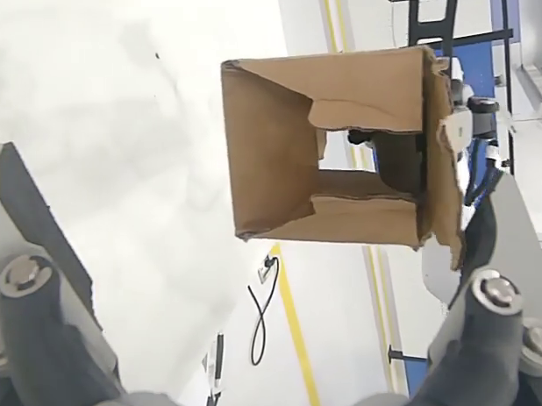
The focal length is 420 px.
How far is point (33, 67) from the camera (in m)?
0.302
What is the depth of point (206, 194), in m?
0.507
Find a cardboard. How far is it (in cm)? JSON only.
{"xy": [281, 103], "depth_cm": 18.0}
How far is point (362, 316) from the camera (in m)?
3.222
